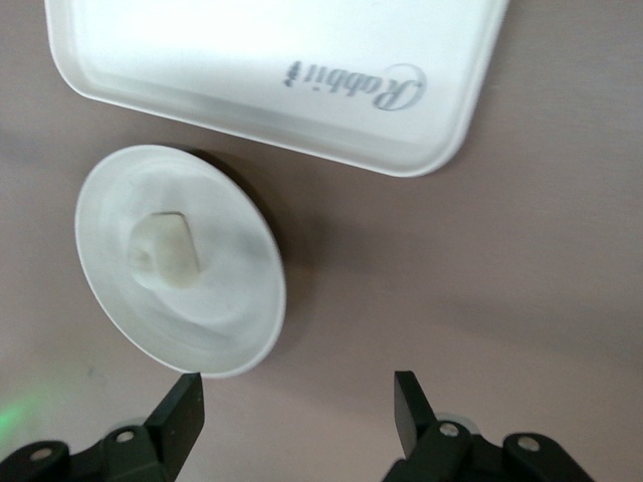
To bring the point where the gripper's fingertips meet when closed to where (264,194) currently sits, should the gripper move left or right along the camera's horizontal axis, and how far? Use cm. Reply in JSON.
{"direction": "left", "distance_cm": 3.3}

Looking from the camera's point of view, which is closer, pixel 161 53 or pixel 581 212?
pixel 581 212

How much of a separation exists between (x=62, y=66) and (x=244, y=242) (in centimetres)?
19.3

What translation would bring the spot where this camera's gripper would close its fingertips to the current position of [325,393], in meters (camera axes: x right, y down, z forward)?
(0.012, 0.070, 0.171)

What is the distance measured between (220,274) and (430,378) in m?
0.18

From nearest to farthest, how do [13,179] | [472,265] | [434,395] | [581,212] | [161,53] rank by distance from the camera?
1. [581,212]
2. [472,265]
3. [161,53]
4. [434,395]
5. [13,179]

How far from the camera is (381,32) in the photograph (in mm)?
222

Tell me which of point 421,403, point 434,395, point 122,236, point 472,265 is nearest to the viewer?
point 421,403

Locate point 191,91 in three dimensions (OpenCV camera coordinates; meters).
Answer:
(-0.095, -0.108, 0.276)

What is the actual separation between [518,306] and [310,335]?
0.16 meters

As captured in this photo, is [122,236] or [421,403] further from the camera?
[122,236]

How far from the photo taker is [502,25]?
0.20 m

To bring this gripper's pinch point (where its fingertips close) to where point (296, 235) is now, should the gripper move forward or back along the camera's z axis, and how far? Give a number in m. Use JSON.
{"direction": "forward", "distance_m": 0.127}

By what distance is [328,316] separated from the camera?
0.31 metres

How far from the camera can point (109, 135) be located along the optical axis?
0.32m

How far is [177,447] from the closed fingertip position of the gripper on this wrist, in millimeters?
54

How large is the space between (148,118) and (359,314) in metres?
0.22

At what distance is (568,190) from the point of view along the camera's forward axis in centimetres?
22.0

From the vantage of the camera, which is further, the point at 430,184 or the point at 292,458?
the point at 292,458

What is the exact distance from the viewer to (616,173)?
8.24 inches

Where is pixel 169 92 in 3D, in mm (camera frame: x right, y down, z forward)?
(-113, -110, 282)

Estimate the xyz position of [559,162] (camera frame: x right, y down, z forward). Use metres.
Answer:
(0.132, -0.045, 0.217)

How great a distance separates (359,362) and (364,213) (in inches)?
4.88

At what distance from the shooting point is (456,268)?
258mm

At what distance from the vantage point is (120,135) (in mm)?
315

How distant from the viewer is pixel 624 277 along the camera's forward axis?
22.5 centimetres

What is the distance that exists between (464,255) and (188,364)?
0.830ft
